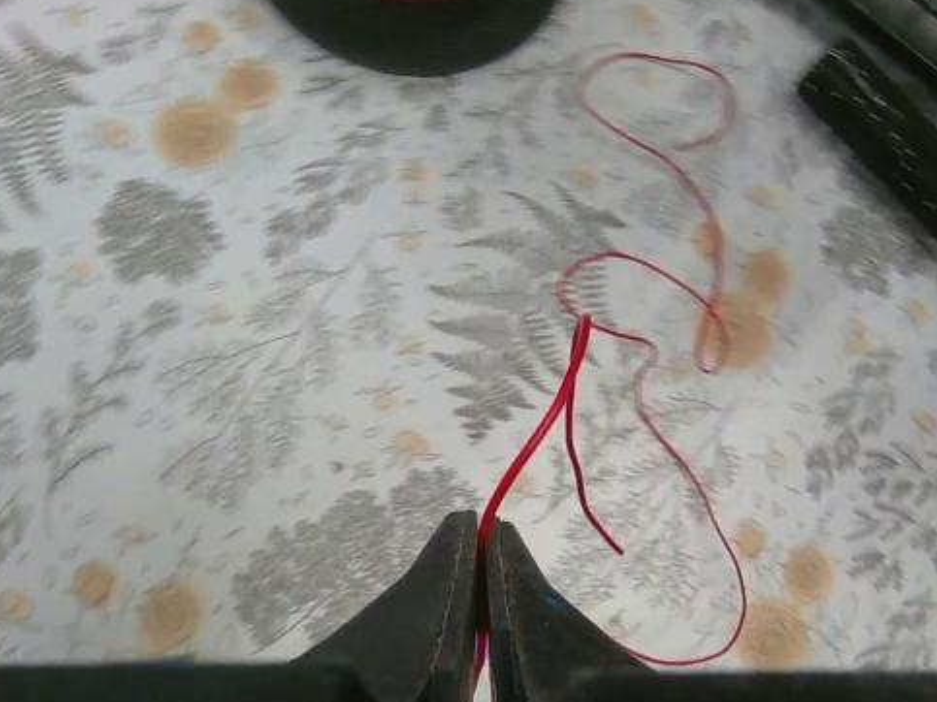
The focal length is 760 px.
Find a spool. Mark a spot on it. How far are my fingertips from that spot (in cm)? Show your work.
Where the fingertips would meet: pixel (482, 535), depth ≈ 14.9 cm
Spool: pixel (423, 24), depth ≈ 43.2 cm
Ahead = object depth - fingertip depth = 43.2 - 14.9 = 28.3 cm
Right of the fingertips ≈ -3.6 cm
Down from the fingertips ≈ -25.7 cm
Straight-line distance = sqrt(ahead^2 + right^2 + down^2) = sqrt(28.3^2 + (-3.6)^2 + (-25.7)^2) = 38.4 cm
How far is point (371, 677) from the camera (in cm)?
7.3
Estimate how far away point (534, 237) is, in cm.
42.4
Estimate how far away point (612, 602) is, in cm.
39.8
